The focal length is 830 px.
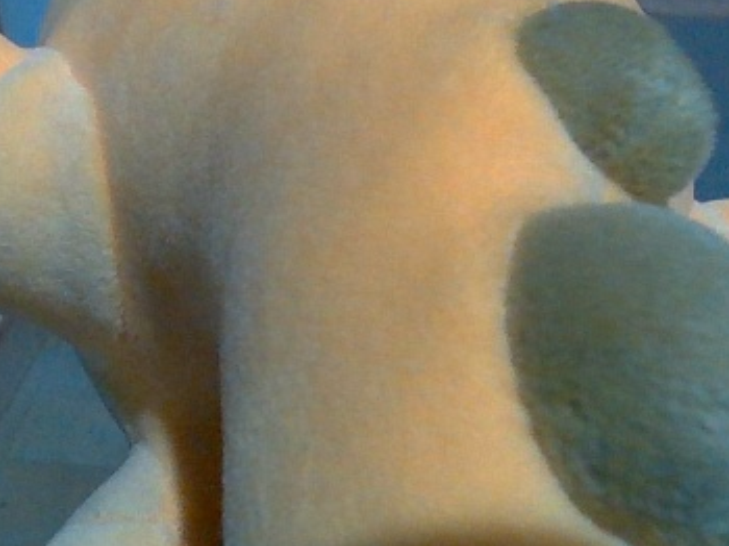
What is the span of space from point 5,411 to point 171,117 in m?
0.788

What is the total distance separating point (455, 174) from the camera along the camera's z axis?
6.2 cm

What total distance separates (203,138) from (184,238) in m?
0.013

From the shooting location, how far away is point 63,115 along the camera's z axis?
10.7 cm

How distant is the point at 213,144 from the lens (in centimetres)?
8.6

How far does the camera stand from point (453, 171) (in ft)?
0.204

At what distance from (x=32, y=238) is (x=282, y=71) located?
0.048m

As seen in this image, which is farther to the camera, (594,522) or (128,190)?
(128,190)

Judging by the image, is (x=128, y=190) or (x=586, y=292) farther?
(x=128, y=190)

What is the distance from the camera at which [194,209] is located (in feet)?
0.294

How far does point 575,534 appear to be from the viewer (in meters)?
0.054

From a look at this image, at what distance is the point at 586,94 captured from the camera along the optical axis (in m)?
0.065

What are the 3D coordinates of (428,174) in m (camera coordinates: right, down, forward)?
(0.005, -0.007, 0.063)

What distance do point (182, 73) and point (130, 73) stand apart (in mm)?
13

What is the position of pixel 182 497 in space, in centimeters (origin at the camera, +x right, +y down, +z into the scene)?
(-2.5, 3.1, 11.5)

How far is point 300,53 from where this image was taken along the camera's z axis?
0.259 ft

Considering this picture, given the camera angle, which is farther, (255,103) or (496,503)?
(255,103)
